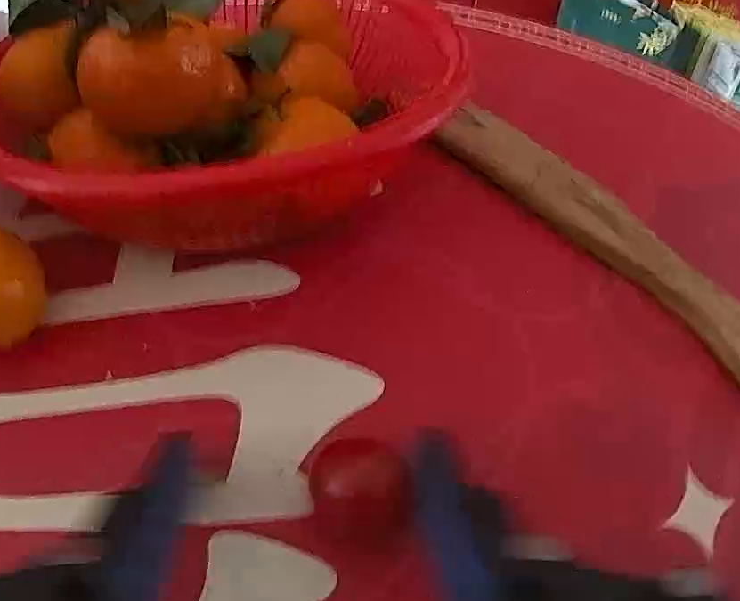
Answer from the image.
The camera's distance to the spot at pixel (316, 557) comes out to 11.5 cm.
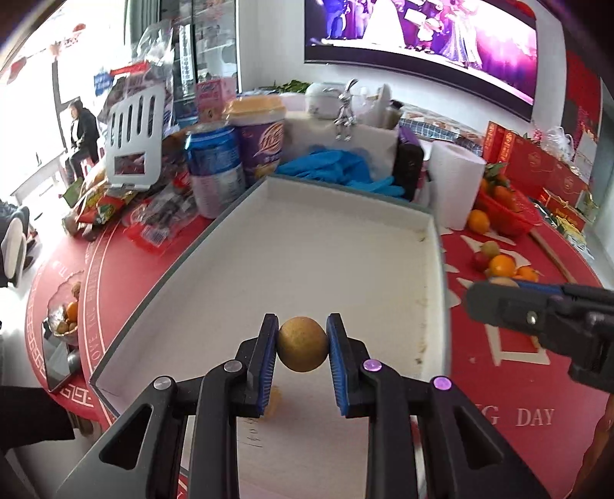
The camera's distance to the spot at pixel (331, 222) comes out to 26.4 cm.
